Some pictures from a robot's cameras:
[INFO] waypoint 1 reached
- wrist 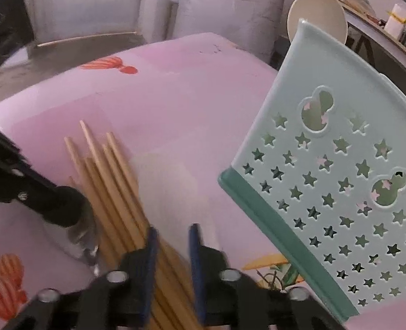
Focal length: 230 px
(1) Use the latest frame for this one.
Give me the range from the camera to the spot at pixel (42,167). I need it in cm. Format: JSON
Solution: {"value_cm": 15.0}
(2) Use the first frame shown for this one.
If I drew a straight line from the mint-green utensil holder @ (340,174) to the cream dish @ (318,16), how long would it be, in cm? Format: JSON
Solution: {"value_cm": 10.8}
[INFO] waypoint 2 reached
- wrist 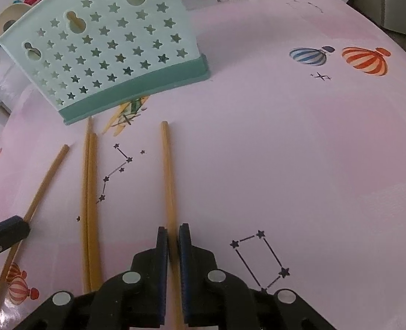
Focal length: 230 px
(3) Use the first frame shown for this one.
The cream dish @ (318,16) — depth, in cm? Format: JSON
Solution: {"value_cm": 11.8}
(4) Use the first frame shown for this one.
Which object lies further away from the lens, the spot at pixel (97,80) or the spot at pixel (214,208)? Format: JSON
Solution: {"value": "spot at pixel (97,80)"}
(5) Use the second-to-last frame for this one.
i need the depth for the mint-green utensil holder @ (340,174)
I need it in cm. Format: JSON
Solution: {"value_cm": 11.3}
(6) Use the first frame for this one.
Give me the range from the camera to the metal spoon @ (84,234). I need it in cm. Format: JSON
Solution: {"value_cm": 12.8}
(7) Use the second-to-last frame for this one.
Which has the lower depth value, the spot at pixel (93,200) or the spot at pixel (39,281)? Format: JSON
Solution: {"value": "spot at pixel (39,281)"}
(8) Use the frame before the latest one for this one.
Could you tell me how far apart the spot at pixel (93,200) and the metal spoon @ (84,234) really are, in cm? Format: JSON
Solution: {"value_cm": 2.6}
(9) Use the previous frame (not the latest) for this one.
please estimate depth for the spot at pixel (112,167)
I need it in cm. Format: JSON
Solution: {"value_cm": 16.8}
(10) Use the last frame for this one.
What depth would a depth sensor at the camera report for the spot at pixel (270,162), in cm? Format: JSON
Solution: {"value_cm": 14.4}
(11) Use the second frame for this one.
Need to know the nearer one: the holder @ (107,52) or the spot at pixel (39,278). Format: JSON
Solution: {"value": "spot at pixel (39,278)"}
